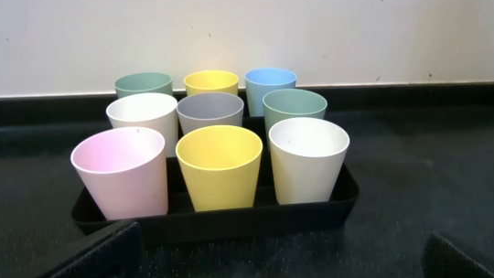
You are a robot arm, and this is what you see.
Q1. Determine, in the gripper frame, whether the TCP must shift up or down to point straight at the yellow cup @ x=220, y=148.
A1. Down

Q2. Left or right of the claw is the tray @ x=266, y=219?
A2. Left

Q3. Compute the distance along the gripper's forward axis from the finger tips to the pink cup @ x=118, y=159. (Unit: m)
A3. About 0.167 m

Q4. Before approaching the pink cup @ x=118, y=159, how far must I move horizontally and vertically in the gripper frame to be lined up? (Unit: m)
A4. 0.152 m left and 0.056 m down

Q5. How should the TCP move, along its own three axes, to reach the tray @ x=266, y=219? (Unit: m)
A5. 0.010 m left, 0.106 m down and 0.149 m forward

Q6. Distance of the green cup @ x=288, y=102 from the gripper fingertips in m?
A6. About 0.300 m

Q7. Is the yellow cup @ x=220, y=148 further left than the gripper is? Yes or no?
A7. Yes

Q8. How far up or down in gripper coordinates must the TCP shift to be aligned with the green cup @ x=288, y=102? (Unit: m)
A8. 0.039 m down

